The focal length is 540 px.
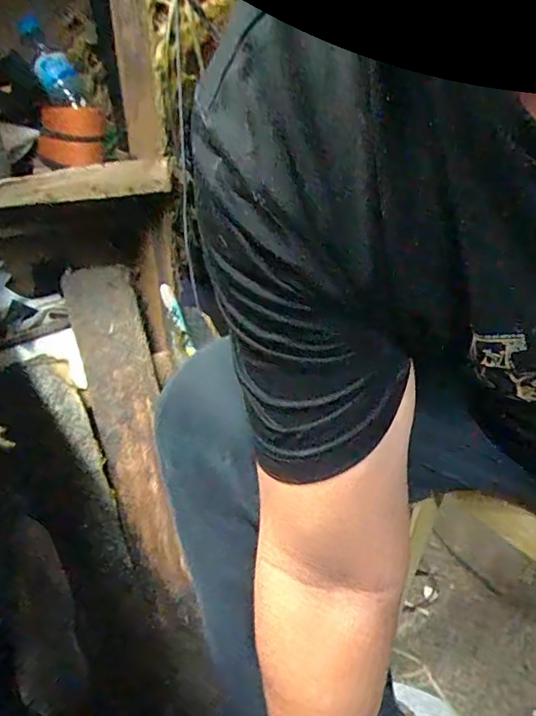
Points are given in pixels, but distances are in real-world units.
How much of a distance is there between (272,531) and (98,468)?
38.1cm

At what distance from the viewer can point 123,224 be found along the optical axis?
697 millimetres

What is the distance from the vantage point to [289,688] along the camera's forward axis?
1.101 feet

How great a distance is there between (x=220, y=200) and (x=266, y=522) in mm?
195

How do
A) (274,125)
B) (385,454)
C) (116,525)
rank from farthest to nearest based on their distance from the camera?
(116,525), (385,454), (274,125)

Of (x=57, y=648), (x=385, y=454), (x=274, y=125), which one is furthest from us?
(x=57, y=648)

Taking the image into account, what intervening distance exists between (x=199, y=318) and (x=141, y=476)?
22.3 centimetres

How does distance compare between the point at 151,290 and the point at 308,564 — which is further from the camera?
the point at 151,290

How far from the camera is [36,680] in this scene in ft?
1.797

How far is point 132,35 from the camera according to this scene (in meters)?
0.611

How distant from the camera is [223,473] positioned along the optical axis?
1.169 feet

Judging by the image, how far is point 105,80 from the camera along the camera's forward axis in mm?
798

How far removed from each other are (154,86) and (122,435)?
0.423 meters

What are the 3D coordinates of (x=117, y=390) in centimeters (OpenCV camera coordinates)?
(-19.7, 4.3, 70.2)

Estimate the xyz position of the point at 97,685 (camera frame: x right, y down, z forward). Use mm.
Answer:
(-190, 363, 594)

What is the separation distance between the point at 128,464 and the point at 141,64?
0.483m

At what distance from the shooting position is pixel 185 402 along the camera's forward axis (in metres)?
0.365

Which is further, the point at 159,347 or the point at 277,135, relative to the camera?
the point at 159,347

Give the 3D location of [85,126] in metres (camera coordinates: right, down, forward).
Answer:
(-0.256, -0.324, 0.755)

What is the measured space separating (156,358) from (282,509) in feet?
1.499

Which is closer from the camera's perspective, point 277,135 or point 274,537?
point 277,135

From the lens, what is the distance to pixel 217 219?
0.259 metres

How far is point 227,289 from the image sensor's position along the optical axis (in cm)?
27.8
